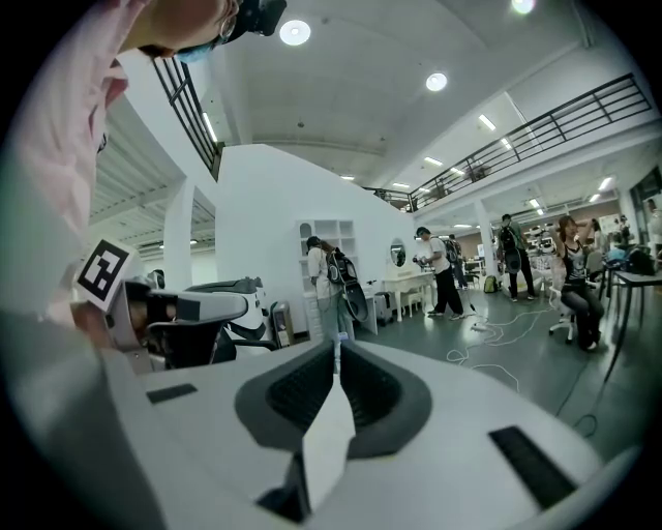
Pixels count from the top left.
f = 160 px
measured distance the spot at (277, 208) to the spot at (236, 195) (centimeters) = 74
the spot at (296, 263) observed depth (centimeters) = 235
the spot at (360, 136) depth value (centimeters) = 471
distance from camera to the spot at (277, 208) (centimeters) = 233
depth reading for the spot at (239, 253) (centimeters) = 210
